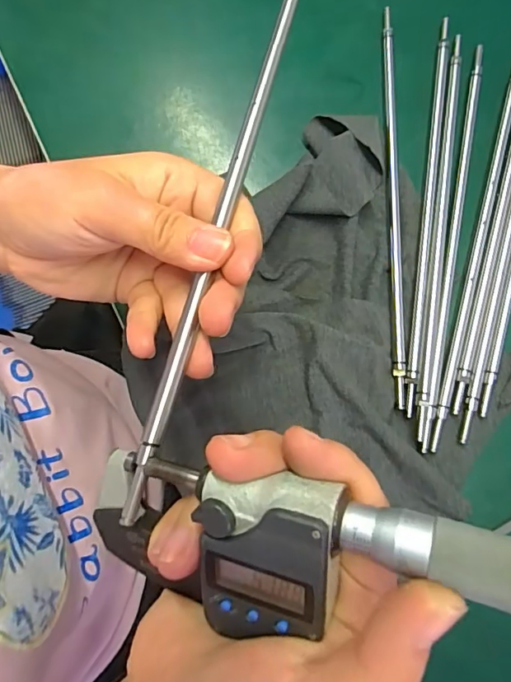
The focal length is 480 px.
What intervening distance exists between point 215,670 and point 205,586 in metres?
0.02

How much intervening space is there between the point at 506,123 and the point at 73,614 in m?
0.39

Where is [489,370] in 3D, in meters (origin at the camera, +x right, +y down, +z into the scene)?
(0.142, 0.016, 0.280)

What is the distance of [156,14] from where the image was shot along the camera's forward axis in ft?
1.11

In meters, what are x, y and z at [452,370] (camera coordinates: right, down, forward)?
(0.119, 0.016, 0.281)

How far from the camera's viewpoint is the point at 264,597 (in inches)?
6.10

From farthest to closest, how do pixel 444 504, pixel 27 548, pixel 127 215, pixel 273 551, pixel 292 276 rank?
pixel 292 276 > pixel 444 504 > pixel 27 548 > pixel 127 215 > pixel 273 551

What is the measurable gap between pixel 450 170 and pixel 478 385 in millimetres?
141

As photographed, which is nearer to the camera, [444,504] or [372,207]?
[444,504]

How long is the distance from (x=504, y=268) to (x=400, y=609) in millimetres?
234

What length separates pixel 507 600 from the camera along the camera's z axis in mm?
124

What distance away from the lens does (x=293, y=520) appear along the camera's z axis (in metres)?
0.14

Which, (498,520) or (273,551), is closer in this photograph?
(273,551)

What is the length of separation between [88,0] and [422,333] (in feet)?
1.09

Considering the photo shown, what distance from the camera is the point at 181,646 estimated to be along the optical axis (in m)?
0.17

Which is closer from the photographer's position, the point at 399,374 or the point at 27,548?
the point at 27,548

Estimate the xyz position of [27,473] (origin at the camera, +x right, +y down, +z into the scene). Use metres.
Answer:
(-0.108, 0.062, 0.246)

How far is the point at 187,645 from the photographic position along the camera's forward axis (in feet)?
0.55

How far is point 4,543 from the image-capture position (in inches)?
8.45

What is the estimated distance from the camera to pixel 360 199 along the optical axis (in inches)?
11.27

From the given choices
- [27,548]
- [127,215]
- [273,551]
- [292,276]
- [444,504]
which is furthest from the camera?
[292,276]

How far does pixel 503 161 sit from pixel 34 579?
1.144ft

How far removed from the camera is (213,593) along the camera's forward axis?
162 millimetres
